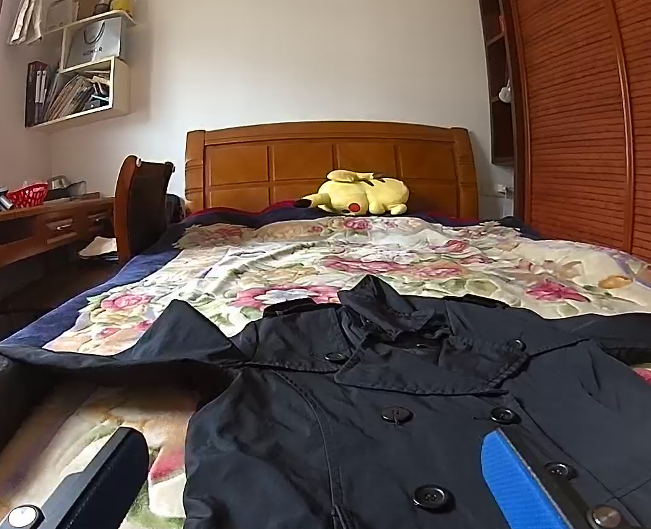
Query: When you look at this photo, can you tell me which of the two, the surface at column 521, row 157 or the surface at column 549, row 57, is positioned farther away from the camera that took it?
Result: The surface at column 521, row 157.
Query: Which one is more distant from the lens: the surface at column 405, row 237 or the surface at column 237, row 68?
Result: The surface at column 237, row 68.
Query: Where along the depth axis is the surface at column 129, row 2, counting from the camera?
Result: ~154 centimetres.
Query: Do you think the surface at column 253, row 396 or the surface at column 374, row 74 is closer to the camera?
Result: The surface at column 253, row 396.
